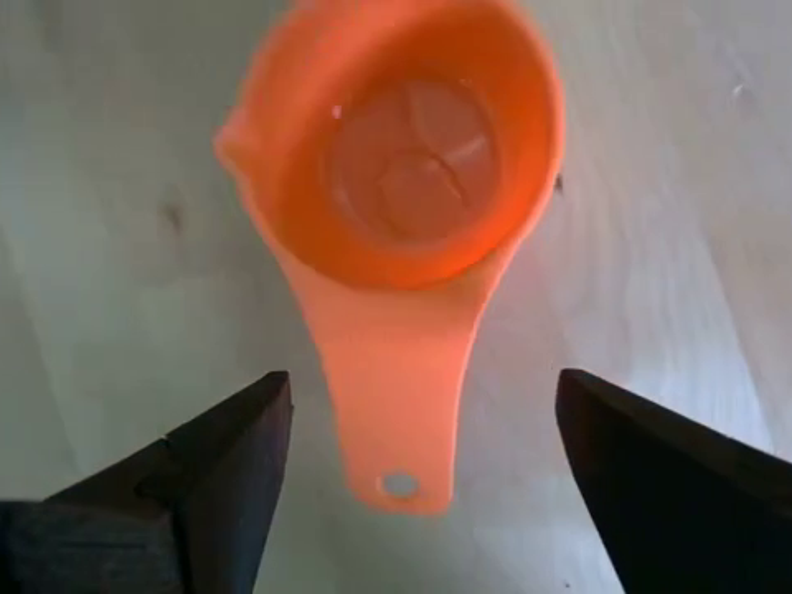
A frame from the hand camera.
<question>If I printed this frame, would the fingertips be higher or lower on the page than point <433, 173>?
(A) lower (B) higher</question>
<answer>A</answer>
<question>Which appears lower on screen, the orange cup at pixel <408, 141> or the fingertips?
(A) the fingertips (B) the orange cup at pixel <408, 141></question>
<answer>A</answer>
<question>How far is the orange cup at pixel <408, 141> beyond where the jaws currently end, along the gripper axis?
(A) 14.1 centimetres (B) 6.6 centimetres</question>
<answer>B</answer>
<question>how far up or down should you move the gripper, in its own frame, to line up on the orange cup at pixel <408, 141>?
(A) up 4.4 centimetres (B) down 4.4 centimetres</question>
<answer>A</answer>
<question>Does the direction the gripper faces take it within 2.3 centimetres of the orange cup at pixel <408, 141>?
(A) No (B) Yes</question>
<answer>A</answer>
